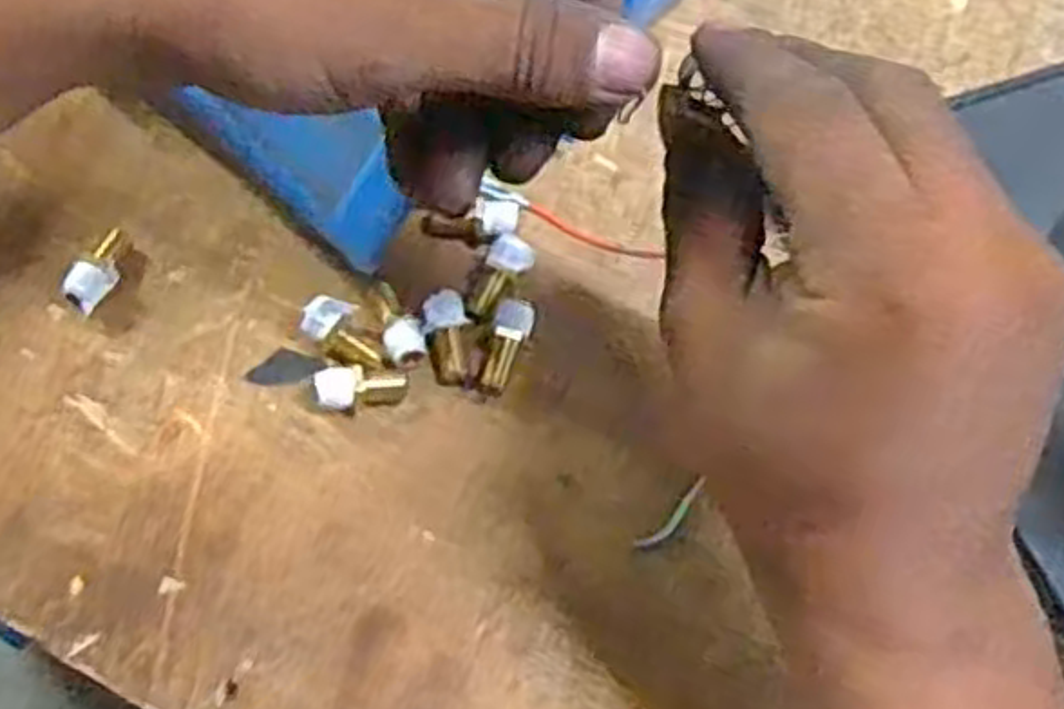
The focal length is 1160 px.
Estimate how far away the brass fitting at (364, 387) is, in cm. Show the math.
Edge pixels: (310, 389), (407, 389)
Physical size ≈ 2.9 cm
Size in pixels = 407 - 310 = 97 px
Depth = focal length × physical size / size in pixels = 1160 × 2.9 / 97 = 34.7 cm
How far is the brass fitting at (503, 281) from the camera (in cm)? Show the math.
Edge pixels: (523, 240), (470, 312)
Physical size ≈ 2.9 cm
Size in pixels = √((523 - 470)² + (312 - 240)²) = 89 px
Depth = focal length × physical size / size in pixels = 1160 × 2.9 / 89 = 37.8 cm
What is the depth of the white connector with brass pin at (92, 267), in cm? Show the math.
Edge pixels: (63, 303), (128, 238)
Physical size ≈ 2.9 cm
Size in pixels = √((128 - 63)² + (303 - 238)²) = 92 px
Depth = focal length × physical size / size in pixels = 1160 × 2.9 / 92 = 36.6 cm
